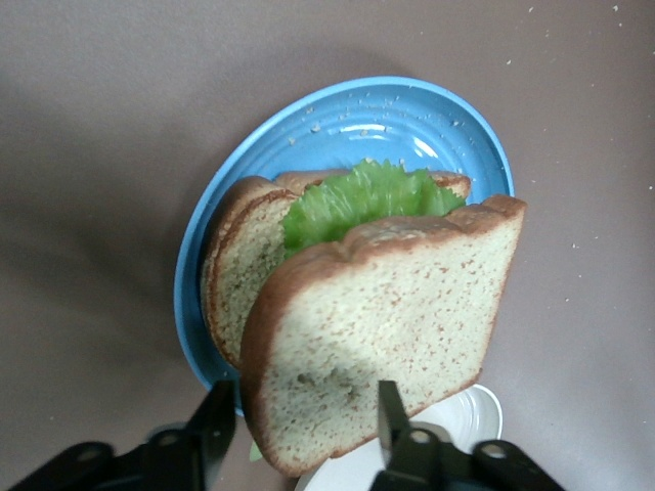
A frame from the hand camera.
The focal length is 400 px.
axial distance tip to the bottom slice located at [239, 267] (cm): 2
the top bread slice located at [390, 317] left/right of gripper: right
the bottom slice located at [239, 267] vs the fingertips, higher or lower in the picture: higher
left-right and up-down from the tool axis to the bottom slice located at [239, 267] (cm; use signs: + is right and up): (-3, 5)
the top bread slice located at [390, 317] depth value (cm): 16
